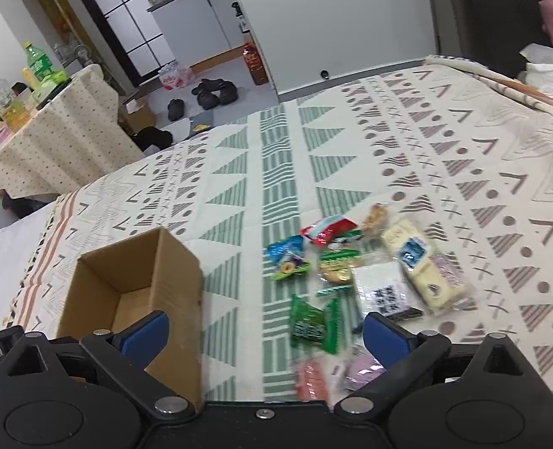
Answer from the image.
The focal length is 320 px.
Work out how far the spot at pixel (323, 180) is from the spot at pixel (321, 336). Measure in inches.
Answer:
9.3 inches
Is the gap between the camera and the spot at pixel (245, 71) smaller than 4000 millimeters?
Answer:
Yes
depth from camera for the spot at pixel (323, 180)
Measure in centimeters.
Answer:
44.2 centimeters
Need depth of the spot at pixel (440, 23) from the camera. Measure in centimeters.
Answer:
117.0 centimeters
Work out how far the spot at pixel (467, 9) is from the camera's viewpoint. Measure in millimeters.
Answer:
448 millimeters
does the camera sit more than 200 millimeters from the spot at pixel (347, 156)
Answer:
Yes
